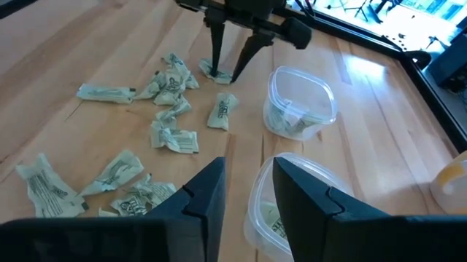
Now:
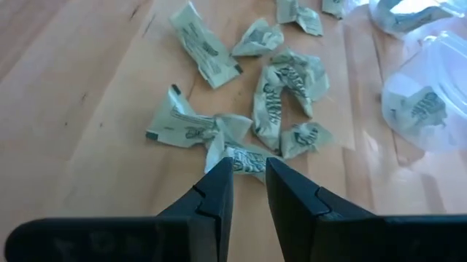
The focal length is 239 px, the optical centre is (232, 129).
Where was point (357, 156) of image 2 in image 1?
out of view
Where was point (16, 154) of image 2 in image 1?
out of view
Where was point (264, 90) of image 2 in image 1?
hidden
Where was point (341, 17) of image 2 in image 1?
[226, 129]
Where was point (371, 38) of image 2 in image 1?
[259, 144]
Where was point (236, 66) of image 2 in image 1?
[81, 204]
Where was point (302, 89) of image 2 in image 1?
hidden
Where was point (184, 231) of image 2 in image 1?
on the gripper
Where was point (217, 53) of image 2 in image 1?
[65, 194]
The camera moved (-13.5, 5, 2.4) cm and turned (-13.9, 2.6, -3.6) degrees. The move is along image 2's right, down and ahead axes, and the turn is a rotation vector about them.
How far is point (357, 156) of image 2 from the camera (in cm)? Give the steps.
Match in image 1: out of view, so can't triangulate
Estimated depth ≈ 17.9 cm
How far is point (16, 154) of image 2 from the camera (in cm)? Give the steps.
Match in image 1: out of view, so can't triangulate
Estimated depth ≈ 10.5 cm
